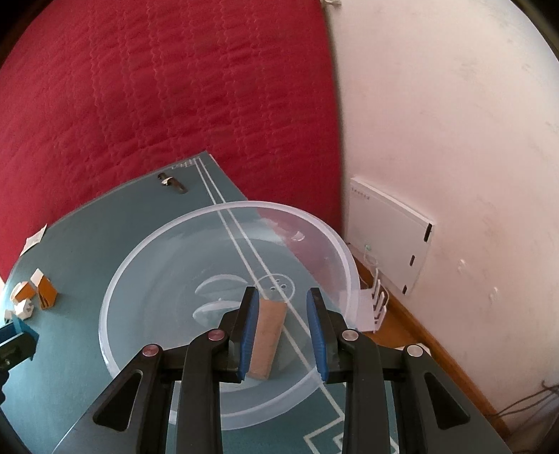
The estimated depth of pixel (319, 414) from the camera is 0.10 m.
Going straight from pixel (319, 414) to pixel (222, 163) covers 0.67 m.
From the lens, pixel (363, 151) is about 0.73 m away.
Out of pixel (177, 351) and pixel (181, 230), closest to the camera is pixel (177, 351).
